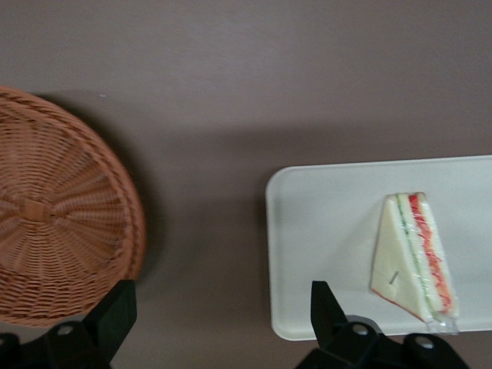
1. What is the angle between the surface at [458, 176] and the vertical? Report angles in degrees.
89
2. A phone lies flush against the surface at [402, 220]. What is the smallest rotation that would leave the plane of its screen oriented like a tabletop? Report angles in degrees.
52
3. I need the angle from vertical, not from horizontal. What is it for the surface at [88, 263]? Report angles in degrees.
87
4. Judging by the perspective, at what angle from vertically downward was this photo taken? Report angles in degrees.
17
